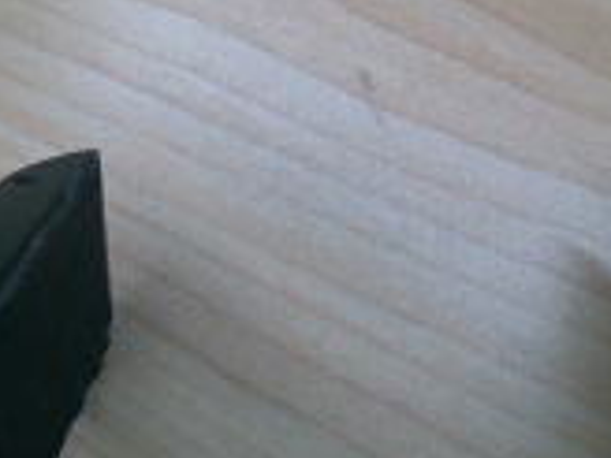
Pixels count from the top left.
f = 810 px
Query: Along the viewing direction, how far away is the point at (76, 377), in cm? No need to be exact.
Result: 8 cm
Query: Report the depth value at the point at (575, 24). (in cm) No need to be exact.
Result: 13 cm
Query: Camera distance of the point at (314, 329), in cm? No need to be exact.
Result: 11 cm
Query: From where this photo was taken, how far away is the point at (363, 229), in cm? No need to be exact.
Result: 11 cm
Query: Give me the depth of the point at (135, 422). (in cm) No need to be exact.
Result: 10 cm
